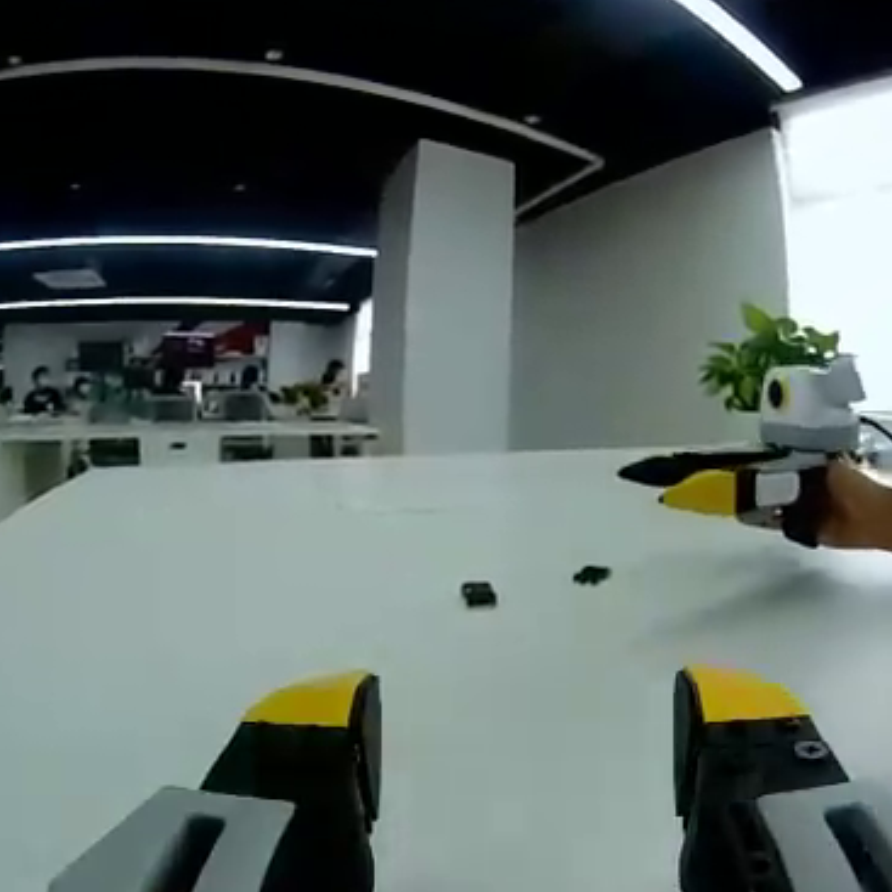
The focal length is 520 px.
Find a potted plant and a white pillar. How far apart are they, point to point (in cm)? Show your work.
Potted plant: at (735, 373), depth ≈ 108.3 cm
White pillar: at (448, 202), depth ≈ 292.1 cm
Difference in the image plane ≈ 158.4 cm
Depth difference = 292.1 − 108.3 = 183.8 cm
Straight-line distance = √(difference in the image plane² + depth difference²) = √(158.4² + 183.8²) = 242.6 cm
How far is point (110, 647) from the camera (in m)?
0.198
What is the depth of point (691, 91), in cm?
228.5
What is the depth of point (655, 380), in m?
3.068
